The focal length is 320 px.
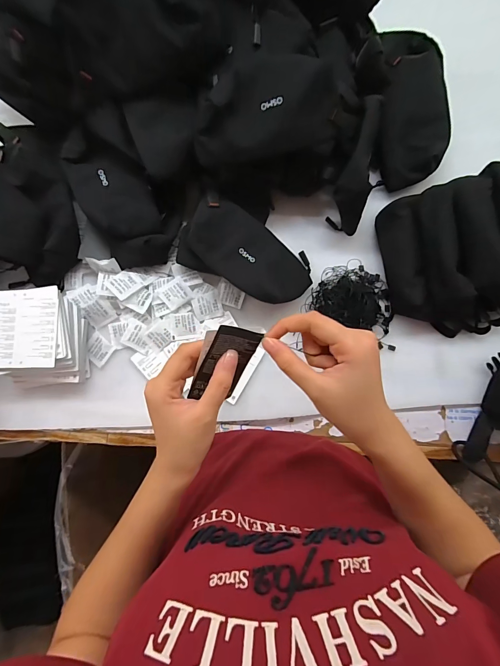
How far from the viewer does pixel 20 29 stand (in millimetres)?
384

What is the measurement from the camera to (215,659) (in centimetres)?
18.0

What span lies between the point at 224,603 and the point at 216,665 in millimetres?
28

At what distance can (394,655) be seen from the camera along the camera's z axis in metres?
0.177

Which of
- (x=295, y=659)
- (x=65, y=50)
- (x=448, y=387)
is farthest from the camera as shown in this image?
(x=448, y=387)

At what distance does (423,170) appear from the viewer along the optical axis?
468mm

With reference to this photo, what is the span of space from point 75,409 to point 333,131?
1.703ft

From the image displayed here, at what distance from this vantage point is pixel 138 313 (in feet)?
1.565

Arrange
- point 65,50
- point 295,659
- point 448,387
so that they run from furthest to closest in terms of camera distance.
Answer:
point 448,387, point 65,50, point 295,659

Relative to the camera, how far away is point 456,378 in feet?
1.532

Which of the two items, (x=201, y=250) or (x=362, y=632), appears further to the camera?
(x=201, y=250)

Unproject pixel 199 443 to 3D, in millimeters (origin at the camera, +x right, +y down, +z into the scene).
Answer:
(-43, 94, 274)

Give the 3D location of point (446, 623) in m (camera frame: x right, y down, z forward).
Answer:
(0.116, 0.171, 0.190)

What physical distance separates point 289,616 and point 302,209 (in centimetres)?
47.3

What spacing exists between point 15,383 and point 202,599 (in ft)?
1.321

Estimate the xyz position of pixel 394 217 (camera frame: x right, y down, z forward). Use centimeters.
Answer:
(20.6, -16.5, 46.1)

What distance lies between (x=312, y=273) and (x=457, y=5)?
1.735 feet

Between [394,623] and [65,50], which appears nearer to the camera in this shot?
[394,623]

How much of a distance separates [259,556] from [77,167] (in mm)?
507

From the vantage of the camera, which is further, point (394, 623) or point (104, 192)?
point (104, 192)

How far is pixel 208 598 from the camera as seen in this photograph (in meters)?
0.205

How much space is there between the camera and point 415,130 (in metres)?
0.462

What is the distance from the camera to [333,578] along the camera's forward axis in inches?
8.48
